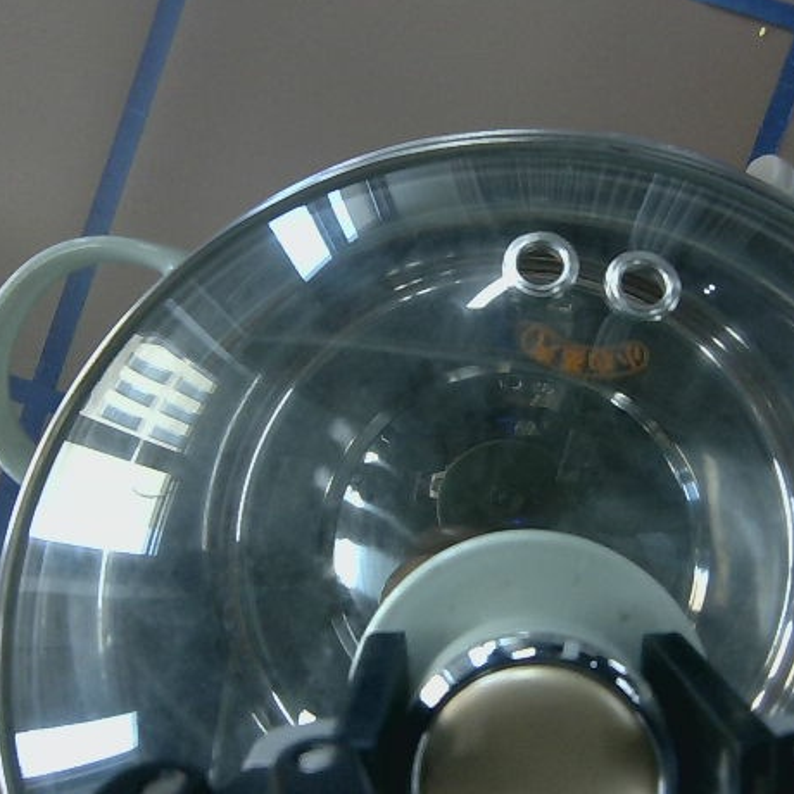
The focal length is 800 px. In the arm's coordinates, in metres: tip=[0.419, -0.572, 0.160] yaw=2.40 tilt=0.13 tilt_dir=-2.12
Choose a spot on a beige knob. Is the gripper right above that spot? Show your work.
Beige knob: pixel (542, 729)
Going straight down, the gripper lands at: (525, 674)
Error right in the picture ≈ 0.001 m
Error up in the picture ≈ 0.005 m, after correcting for the viewing angle (in raw pixels, the point is below the landing spot)
Picture right, in the arm's axes = (cos(yaw), sin(yaw)) = (cos(2.40), sin(2.40)) = (-0.737, 0.675)
Picture up, in the arm's axes = (-sin(yaw), cos(yaw)) = (-0.675, -0.737)
Move = error right · picture right + error up · picture up = 0.001 · (-0.737, 0.675) + 0.005 · (-0.675, -0.737) = (-0.004, -0.003) m
Goal = tip + move = (0.419, -0.572) + (-0.004, -0.003) = (0.415, -0.575) m
Distance to move = √((-0.004)² + (-0.003)²) = 0.005 m
Lined up (within 0.02 m)? 0.005 < 0.02, so yes
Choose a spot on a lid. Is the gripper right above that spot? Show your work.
Lid: pixel (596, 337)
Going straight down, the gripper lands at: (525, 674)
Error right in the picture ≈ 0.025 m
Error up in the picture ≈ 0.073 m
Picture right, in the arm's axes = (cos(yaw), sin(yaw)) = (cos(2.40), sin(2.40)) = (-0.737, 0.675)
Picture up, in the arm's axes = (-sin(yaw), cos(yaw)) = (-0.675, -0.737)
Move = error right · picture right + error up · picture up = 0.025 · (-0.737, 0.675) + 0.073 · (-0.675, -0.737) = (-0.068, -0.037) m
Goal = tip + move = (0.419, -0.572) + (-0.068, -0.037) = (0.351, -0.609) m
Distance to move = √((-0.068)² + (-0.037)²) = 0.077 m
Lined up (within 0.02 m)? 0.077 ≥ 0.02, so no
